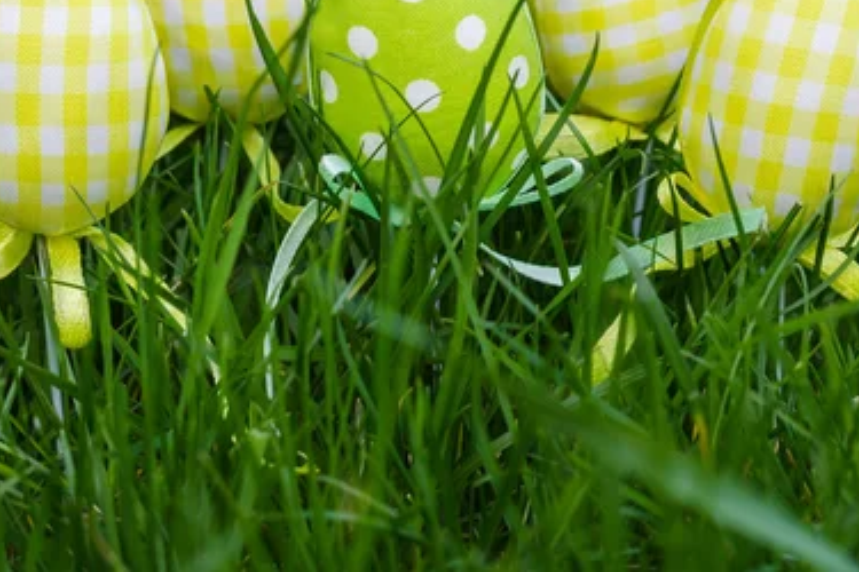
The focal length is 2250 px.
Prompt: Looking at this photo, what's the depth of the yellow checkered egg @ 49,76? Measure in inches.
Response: 16.4 inches.

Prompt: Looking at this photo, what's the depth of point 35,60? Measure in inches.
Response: 16.4 inches.

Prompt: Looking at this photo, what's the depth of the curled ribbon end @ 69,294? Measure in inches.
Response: 16.7 inches.

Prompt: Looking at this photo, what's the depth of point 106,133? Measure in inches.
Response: 16.7 inches.

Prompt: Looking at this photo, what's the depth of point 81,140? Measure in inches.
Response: 16.6 inches.

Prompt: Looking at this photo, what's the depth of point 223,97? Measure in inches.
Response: 18.7 inches.

